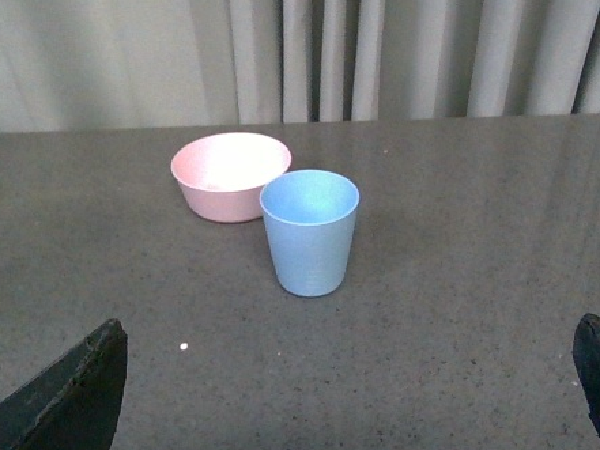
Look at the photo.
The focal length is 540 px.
<question>Would the spot at pixel (291, 56) be more than 45 inches from the camera in this shot?</question>
<answer>No</answer>
<question>What's the distance from my viewpoint to the spot at pixel (485, 316)? Round it. Spell it out.</question>
<answer>Sixteen inches</answer>
<question>What's the distance to the spot at pixel (449, 116) from the camera position? Round it. Spell it out.</question>
<answer>Twenty-nine inches</answer>
<question>Say how far the spot at pixel (485, 316) is from the spot at pixel (82, 227). Round it. Spell it out.</question>
<answer>Fifteen inches</answer>
<question>What distance separates the spot at pixel (140, 117) from the camera? Round it. Spell it out.</question>
<answer>Twenty-eight inches</answer>
<question>So is the spot at pixel (82, 227) further from the camera than 43 inches, would you say?</question>
<answer>No</answer>
<question>Does the spot at pixel (172, 197) appear closer to the camera than the spot at pixel (486, 269) in this picture?</question>
<answer>No</answer>
